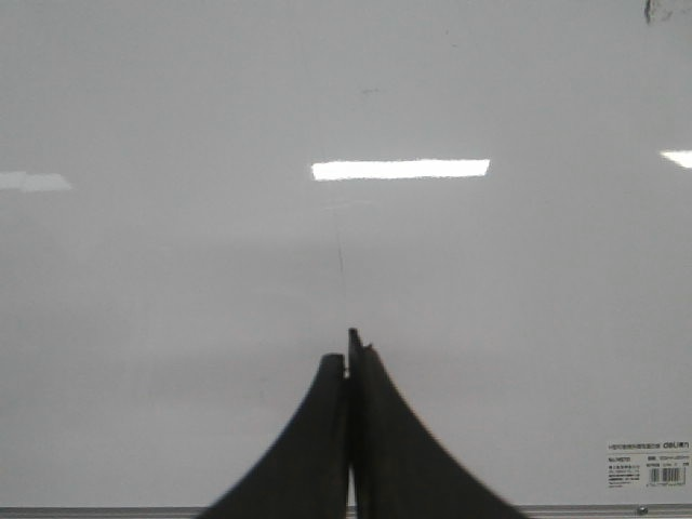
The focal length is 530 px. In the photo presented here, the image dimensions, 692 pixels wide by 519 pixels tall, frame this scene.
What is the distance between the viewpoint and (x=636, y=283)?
305mm

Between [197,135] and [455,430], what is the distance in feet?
0.757

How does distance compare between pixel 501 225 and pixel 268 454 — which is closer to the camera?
pixel 268 454

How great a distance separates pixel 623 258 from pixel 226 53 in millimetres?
258

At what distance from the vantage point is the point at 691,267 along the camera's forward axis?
305 mm

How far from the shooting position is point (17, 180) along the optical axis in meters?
0.319

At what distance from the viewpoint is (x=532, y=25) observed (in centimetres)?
30.7

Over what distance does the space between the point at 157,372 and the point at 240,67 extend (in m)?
0.189

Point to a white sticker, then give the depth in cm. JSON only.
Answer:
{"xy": [648, 463], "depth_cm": 31.0}

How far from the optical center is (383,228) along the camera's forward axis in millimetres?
310

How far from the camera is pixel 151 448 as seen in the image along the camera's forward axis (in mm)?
326

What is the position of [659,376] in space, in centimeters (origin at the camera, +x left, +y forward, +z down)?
(-18.1, 30.8, 7.4)

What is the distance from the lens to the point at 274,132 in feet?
1.026

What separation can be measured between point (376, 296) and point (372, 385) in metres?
0.216

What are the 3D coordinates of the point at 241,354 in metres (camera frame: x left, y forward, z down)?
(0.061, 0.321, 0.064)

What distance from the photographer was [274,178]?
31.3 centimetres

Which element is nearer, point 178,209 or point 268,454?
point 268,454
